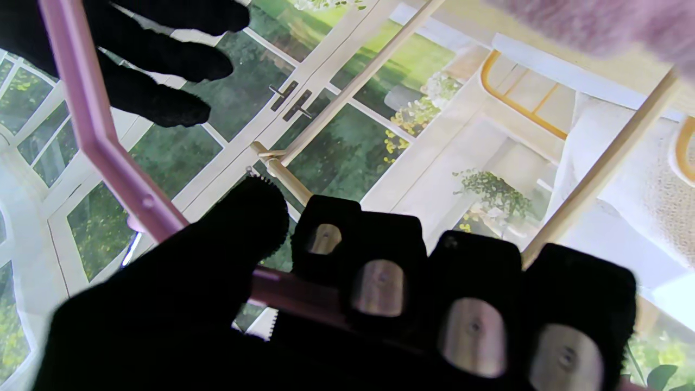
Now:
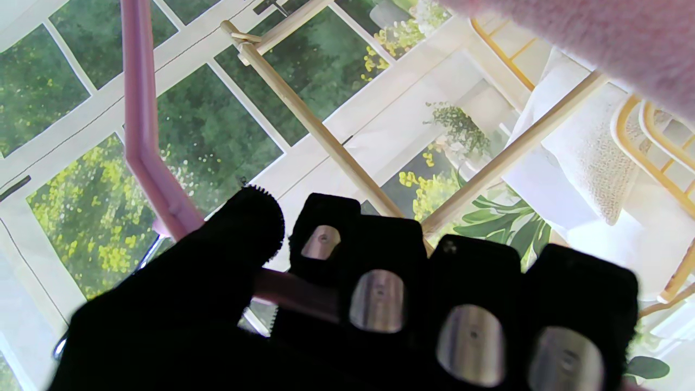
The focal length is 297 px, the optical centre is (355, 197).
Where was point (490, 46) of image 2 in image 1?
[507, 105]
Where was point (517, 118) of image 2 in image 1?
[556, 170]
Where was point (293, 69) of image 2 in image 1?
[321, 164]
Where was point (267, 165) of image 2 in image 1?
hidden
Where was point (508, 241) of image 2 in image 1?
hidden
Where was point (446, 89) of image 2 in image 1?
[471, 156]
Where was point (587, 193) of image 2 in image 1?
[665, 242]
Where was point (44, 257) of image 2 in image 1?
hidden
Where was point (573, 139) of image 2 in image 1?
[628, 184]
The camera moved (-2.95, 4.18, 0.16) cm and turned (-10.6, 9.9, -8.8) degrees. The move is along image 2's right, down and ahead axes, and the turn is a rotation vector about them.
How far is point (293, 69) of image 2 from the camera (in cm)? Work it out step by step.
Same point in image 1: (321, 164)
Lens distortion: small
With the camera's turn undone = (321, 164) rotated by (10.6, -9.9, 8.8) degrees = (275, 95)
Parallax in y = 95 - 69 = 26 px
Pixels from centre = 95 - 197 = -102 px
Depth = (focal length * move down - pixels from centre * move ahead) / parallax = (297 * 4.18 - (-102) * 0.16) / 26 = (1241.46 - (-16.32)) / 26 = 1257.78 / 26 = 48.4 cm
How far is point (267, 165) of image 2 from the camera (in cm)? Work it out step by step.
Same point in image 1: hidden, so can't triangulate
Estimated depth ~ 47.2 cm
